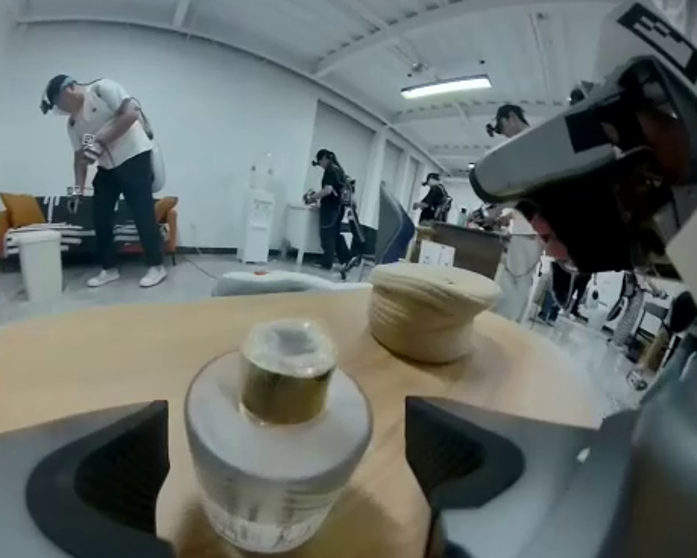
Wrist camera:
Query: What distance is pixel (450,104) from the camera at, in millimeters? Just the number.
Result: 3274
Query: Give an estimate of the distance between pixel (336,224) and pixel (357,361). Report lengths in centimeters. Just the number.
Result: 278.6
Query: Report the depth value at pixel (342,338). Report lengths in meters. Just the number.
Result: 0.290
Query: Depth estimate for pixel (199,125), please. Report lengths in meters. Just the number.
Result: 2.049
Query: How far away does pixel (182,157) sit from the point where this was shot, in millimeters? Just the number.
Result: 2028
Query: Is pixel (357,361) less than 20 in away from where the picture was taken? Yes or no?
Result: yes
